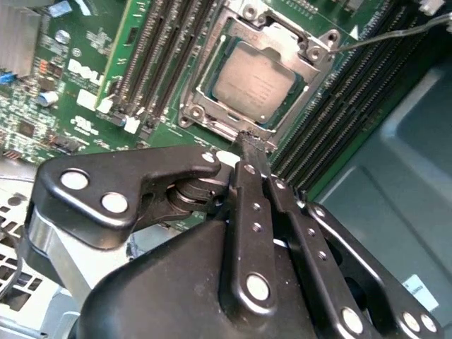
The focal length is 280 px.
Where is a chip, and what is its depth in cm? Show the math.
Location: (253, 84)
Edge pixels: (223, 66), (283, 101)
Size in the image = √((283 − 223)² + (101 − 66)²) = 69 px
Actual size ≈ 4.4 cm
Distance from the camera = focal length × actual size ÷ size in the image = 280 × 4.4 ÷ 69 = 17.9 cm
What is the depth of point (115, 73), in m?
0.167
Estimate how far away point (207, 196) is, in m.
0.112
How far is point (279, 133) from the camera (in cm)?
19.9
